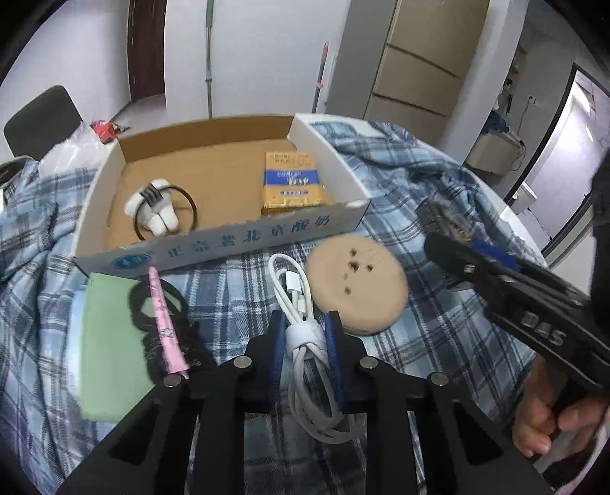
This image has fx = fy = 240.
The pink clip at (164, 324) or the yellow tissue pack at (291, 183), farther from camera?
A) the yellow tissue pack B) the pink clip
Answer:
A)
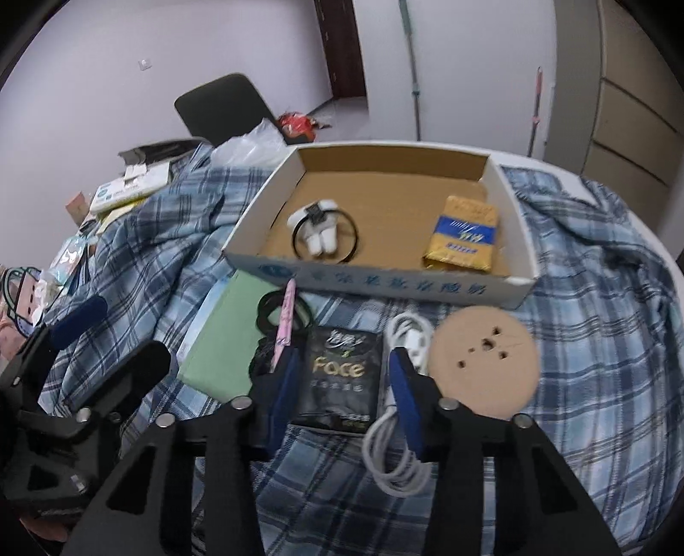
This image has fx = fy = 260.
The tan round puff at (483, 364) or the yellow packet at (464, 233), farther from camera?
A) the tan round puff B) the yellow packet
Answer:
B)
